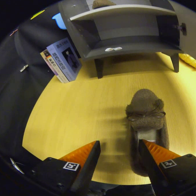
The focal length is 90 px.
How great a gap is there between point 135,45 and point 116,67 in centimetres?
16.1

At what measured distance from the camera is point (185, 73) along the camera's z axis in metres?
0.243

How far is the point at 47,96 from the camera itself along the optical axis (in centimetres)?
49.2

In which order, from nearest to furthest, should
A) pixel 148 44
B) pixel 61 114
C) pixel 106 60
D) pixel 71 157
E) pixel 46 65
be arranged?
pixel 71 157
pixel 148 44
pixel 61 114
pixel 106 60
pixel 46 65

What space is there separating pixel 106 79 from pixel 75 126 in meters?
0.229

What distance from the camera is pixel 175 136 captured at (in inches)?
5.75

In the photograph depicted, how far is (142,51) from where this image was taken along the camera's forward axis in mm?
228

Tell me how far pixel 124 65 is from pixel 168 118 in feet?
1.016

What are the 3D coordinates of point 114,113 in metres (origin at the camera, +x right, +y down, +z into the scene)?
(0.044, 0.048, 0.253)

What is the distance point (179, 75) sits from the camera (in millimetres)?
248

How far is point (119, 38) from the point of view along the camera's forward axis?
0.399 meters

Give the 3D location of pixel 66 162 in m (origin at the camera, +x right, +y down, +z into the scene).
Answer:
(-0.039, 0.076, 0.075)

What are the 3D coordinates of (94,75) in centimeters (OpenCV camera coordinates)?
(-2.0, -11.7, 42.3)

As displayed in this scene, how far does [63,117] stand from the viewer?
321 millimetres

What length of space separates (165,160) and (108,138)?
0.163 m

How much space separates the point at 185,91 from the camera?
201 millimetres

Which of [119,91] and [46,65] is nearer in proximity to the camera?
[119,91]

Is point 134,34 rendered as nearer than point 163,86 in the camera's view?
No

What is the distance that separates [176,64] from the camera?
238mm

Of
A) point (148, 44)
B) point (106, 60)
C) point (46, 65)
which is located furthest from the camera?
point (46, 65)

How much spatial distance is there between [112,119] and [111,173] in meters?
0.164

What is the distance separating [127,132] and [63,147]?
200 mm
